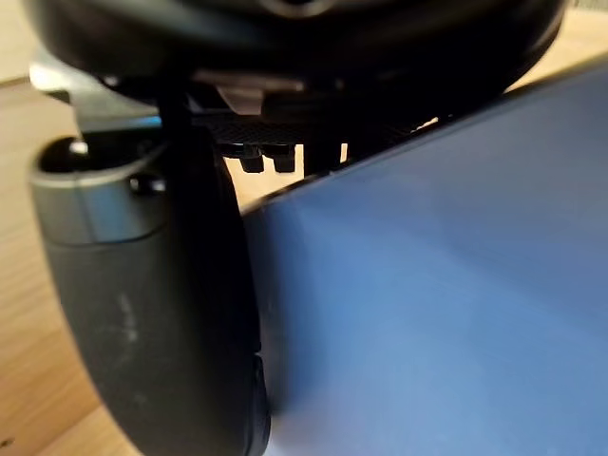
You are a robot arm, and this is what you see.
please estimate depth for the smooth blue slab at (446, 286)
Approx. 2.2 inches.
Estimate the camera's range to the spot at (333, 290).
Approx. 2.7 inches.
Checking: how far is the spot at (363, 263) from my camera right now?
Approx. 2.5 inches.
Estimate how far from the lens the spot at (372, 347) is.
Approx. 2.6 inches.
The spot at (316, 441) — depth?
Approx. 3.3 inches.
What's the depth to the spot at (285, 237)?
Approx. 2.8 inches.
